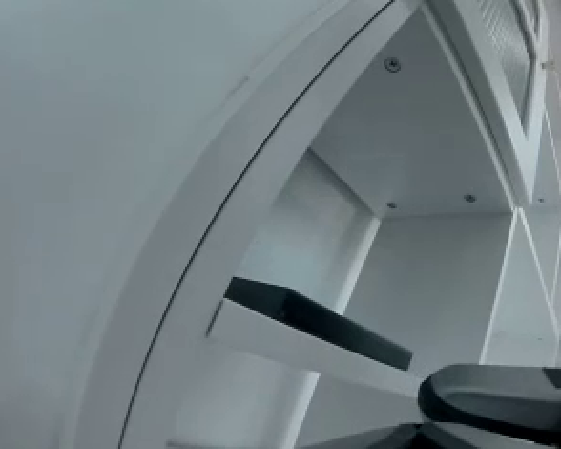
### What is the distance between the camera and the dark slab located at <311, 325>?
13.1 cm

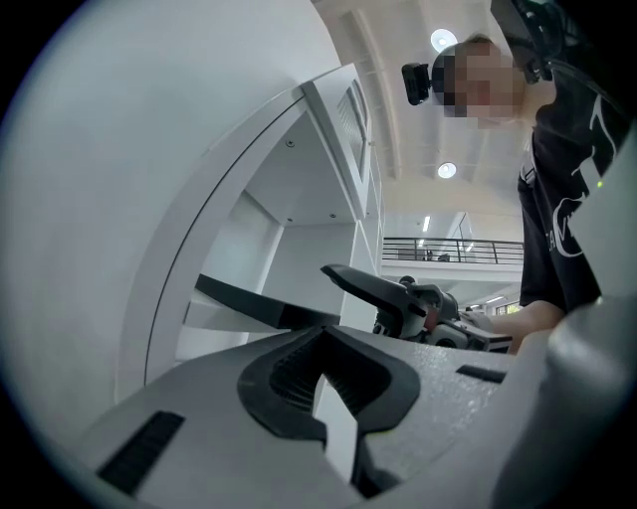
### What is the distance between the camera and pixel <314, 306>?
31.8 cm

